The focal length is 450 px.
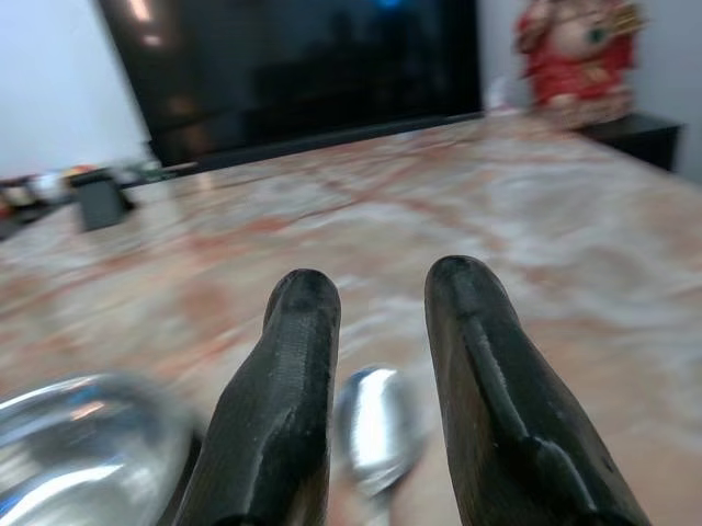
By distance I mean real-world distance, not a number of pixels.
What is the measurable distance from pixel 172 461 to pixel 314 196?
0.45m

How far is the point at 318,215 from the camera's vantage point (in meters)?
0.51

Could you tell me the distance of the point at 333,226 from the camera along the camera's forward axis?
47.3cm

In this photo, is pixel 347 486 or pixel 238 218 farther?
pixel 238 218

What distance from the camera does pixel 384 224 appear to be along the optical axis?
1.485ft

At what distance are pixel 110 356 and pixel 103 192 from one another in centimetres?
40.7

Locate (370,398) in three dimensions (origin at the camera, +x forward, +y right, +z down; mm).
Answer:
(208, 8, 64)

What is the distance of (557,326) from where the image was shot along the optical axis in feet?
0.86

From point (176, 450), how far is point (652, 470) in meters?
0.19

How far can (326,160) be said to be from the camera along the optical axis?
2.454 feet

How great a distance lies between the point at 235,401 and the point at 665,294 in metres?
0.29

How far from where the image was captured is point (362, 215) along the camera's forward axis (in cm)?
48.4

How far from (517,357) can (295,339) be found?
0.04 m

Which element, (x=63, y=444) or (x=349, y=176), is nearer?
(x=63, y=444)

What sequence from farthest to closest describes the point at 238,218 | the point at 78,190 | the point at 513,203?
1. the point at 78,190
2. the point at 238,218
3. the point at 513,203

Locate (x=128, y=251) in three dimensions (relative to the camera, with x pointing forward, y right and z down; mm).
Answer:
(533, -272, -14)

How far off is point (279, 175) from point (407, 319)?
484 millimetres

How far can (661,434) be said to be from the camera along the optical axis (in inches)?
7.40

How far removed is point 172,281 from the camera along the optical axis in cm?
42.9

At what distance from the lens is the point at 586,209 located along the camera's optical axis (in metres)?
0.39

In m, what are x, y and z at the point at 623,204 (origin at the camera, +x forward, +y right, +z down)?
(0.390, 0.239, -0.052)

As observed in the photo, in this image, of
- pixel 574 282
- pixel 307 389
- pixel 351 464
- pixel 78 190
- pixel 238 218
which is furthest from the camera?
pixel 78 190

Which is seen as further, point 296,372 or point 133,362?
point 133,362
